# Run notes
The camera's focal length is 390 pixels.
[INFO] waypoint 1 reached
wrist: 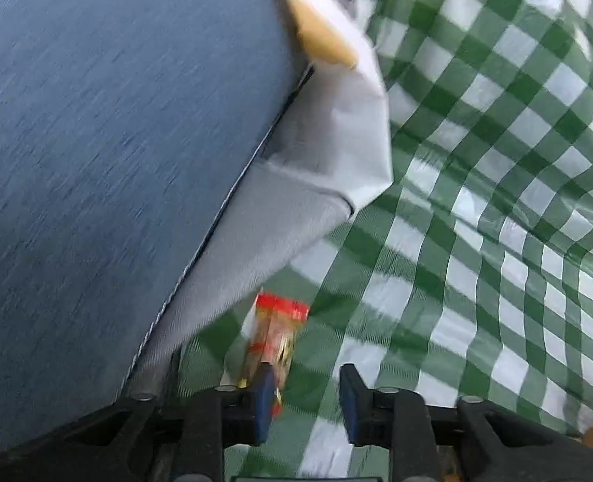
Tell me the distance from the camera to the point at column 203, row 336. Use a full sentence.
The point at column 203, row 336 has a depth from the camera of 18.4 centimetres.
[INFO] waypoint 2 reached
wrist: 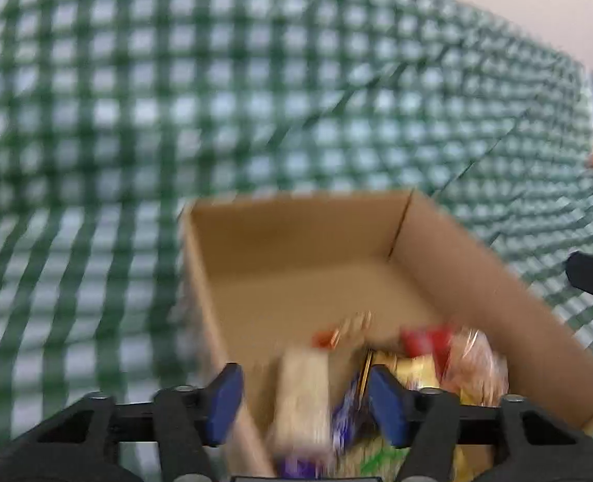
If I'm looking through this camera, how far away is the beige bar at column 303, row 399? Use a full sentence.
The image puts the beige bar at column 303, row 399 at a depth of 26.8 centimetres.
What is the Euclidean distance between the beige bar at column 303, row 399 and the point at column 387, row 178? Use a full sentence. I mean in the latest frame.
The vector from the beige bar at column 303, row 399 to the point at column 387, row 178 has a length of 45.4 centimetres.
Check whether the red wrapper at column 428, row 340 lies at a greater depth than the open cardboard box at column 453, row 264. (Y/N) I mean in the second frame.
N
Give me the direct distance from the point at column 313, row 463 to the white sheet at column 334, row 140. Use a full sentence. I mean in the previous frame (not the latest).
The point at column 313, row 463 and the white sheet at column 334, row 140 sit about 19.7 centimetres from each other.
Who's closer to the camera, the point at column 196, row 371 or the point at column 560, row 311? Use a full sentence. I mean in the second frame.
Weighing the point at column 196, row 371 against the point at column 560, row 311 for camera distance, the nearer is the point at column 196, row 371.
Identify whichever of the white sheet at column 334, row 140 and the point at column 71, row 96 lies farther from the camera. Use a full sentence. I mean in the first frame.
Between the white sheet at column 334, row 140 and the point at column 71, row 96, the one lying at greater depth is the white sheet at column 334, row 140.
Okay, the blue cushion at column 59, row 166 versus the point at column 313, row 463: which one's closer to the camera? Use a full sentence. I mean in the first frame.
Looking at the blue cushion at column 59, row 166 and the point at column 313, row 463, the camera sits closer to the blue cushion at column 59, row 166.
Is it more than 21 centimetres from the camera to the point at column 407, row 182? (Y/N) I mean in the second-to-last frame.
Y
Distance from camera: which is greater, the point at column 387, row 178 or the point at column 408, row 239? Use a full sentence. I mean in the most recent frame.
Out of the point at column 387, row 178 and the point at column 408, row 239, the one further from the camera is the point at column 387, row 178.
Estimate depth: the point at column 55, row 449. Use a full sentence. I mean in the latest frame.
The point at column 55, row 449 appears at a camera distance of 5.8 centimetres.
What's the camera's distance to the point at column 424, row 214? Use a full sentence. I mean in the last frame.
From where the picture was taken, the point at column 424, row 214 is about 45.0 centimetres away.
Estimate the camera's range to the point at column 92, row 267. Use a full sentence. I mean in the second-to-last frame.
Looking through the camera, the point at column 92, row 267 is about 9.1 centimetres away.
